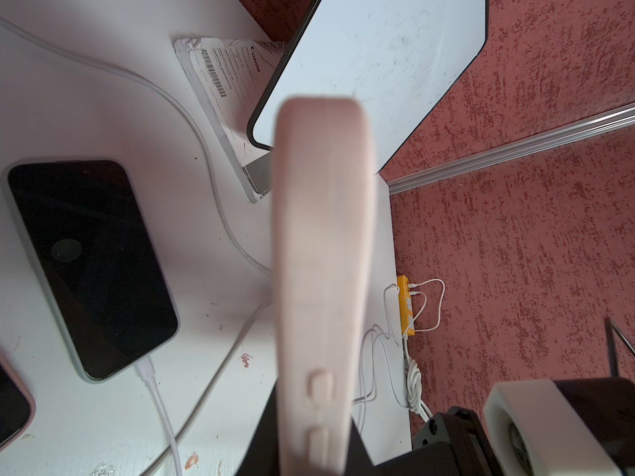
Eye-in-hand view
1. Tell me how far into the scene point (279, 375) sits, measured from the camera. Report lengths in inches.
1.8 inches
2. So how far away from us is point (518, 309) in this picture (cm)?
68.9 centimetres
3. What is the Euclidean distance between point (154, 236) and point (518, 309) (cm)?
80.7 centimetres
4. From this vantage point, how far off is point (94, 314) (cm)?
18.2 centimetres
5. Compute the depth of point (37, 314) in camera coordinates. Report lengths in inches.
6.5 inches
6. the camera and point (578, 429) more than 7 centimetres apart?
Yep
